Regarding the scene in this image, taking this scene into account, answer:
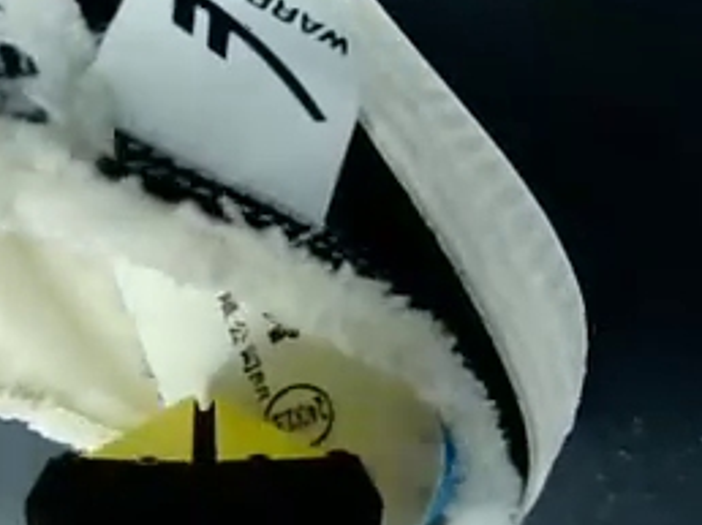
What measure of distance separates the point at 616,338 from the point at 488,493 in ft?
0.152

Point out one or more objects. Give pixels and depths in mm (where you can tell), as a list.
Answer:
- shoe (376, 112): 84 mm
- cream insole (240, 344)

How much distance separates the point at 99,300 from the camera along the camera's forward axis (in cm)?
10.5

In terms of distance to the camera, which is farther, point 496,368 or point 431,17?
point 431,17

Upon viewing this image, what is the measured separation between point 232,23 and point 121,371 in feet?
0.242

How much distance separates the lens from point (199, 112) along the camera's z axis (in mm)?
64

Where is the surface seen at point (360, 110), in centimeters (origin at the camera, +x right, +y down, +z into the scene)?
(0.2, -2.2, 8.2)

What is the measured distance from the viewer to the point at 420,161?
0.284 ft

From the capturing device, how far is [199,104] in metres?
0.064

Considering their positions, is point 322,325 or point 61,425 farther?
point 61,425

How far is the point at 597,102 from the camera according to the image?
0.096 m

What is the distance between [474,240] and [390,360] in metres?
0.026

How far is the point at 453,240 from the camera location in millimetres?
86

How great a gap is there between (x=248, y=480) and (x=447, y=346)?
33 mm

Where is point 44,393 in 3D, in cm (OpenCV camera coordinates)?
(-5.8, 2.8, 9.9)

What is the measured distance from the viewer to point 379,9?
0.343ft

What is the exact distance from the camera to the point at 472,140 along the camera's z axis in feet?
0.326

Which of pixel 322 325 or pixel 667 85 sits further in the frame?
pixel 667 85
